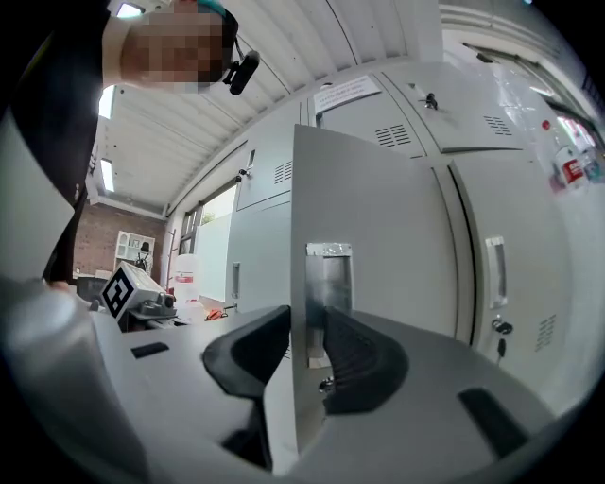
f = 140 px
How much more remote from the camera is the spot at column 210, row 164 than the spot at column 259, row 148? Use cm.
139 centimeters
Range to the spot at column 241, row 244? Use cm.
42 centimeters
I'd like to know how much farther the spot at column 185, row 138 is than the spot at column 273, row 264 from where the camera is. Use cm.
113 centimeters
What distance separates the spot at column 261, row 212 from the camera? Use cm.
40 centimeters
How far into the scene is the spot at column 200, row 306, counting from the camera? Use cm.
113 centimeters
